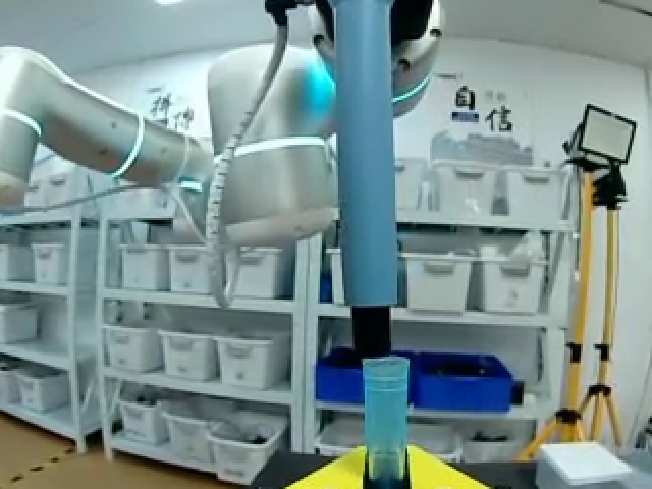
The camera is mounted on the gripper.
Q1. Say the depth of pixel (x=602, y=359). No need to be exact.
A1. 165 cm

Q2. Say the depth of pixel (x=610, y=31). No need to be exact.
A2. 193 cm

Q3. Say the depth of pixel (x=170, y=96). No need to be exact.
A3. 278 cm

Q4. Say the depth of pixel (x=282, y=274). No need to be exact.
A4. 202 cm

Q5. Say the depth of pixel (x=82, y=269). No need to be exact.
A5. 237 cm

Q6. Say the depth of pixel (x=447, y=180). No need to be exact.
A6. 182 cm

